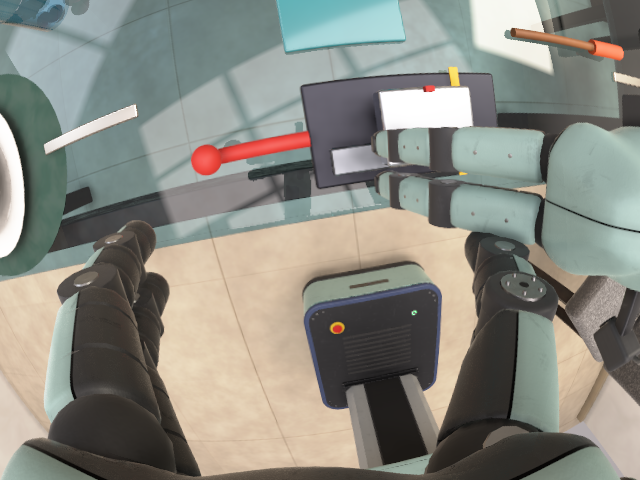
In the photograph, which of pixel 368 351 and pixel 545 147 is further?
pixel 368 351

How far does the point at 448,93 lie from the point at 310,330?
2.930ft

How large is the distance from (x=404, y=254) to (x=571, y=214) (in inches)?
46.45

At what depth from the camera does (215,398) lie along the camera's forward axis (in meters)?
1.462

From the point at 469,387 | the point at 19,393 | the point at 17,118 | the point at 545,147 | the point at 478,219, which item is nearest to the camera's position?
the point at 469,387

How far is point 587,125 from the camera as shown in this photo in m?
0.086

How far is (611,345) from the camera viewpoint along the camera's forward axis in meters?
0.104

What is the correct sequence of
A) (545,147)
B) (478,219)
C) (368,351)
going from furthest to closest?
(368,351), (478,219), (545,147)

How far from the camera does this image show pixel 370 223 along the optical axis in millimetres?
1184

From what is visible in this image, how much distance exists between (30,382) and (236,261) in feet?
6.711

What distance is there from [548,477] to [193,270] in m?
1.302

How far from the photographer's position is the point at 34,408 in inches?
60.41

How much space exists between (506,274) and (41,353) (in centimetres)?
231.0

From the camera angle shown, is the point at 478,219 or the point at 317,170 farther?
the point at 317,170

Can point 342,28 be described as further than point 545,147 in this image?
Yes

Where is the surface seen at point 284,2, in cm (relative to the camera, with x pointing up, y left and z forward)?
(26.2, 3.9, 27.6)

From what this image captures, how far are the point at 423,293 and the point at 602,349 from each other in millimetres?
925

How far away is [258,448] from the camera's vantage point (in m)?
1.642

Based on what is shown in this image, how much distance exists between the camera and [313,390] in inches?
57.82

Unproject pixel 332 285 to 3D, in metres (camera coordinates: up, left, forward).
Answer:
(-0.161, -0.044, 1.103)

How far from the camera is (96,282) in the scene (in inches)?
3.12

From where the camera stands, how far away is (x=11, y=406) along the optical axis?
54.02 inches

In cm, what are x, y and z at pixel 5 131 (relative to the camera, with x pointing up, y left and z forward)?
(16.0, 46.3, 27.5)
